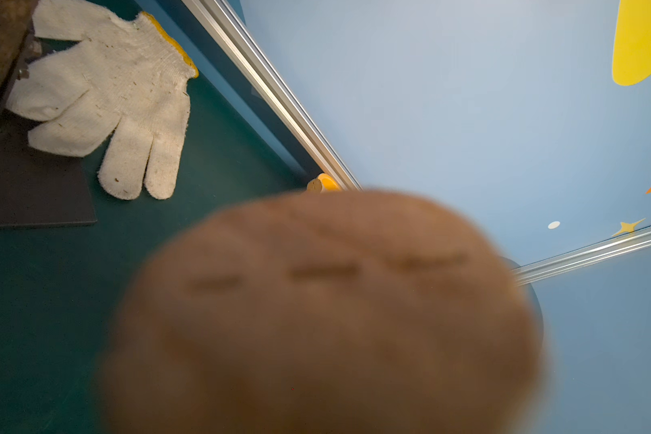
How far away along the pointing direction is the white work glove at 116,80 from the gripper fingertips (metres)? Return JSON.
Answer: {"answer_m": 0.199}
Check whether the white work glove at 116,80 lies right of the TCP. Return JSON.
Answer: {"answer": false}
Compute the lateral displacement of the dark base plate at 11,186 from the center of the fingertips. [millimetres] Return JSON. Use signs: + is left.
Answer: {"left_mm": 185}
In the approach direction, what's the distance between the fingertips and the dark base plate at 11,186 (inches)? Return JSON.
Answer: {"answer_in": 3.4}
